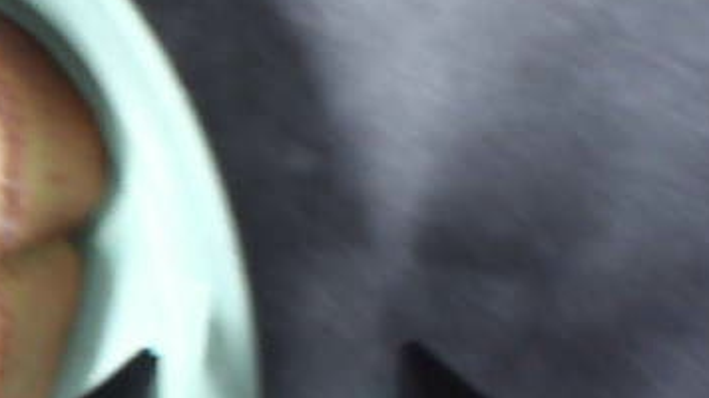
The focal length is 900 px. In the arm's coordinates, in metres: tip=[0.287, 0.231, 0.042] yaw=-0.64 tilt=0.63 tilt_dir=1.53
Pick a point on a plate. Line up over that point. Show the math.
Plate: at (190, 263)
Where the gripper would land: (315, 367)
Gap right in the picture ≈ -0.016 m
Gap up in the picture ≈ 0.016 m
Picture right, in the arm's axes = (cos(yaw), sin(yaw)) = (cos(-0.64), sin(-0.64)) = (0.802, -0.597)
Picture up, in the arm's axes = (-sin(yaw), cos(yaw)) = (0.597, 0.802)
Move = gap right * picture right + gap up * picture up = -0.016 * (0.802, -0.597) + 0.016 * (0.597, 0.802) = (-0.003, 0.022) m
Target = tip + move = (0.287, 0.231) + (-0.003, 0.022) = (0.284, 0.253) m
Distance to move = sqrt((-0.003)^2 + 0.022^2) = 0.022 m
Lined up before moving (within 0.02 m)? 0.022 >= 0.02, so no
